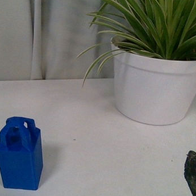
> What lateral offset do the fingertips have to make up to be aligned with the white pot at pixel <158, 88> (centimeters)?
right 13.7 centimeters
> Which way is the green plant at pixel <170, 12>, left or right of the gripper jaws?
right
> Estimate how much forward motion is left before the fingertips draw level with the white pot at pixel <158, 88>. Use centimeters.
25.3 centimeters
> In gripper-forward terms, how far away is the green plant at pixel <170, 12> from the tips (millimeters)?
279 millimeters
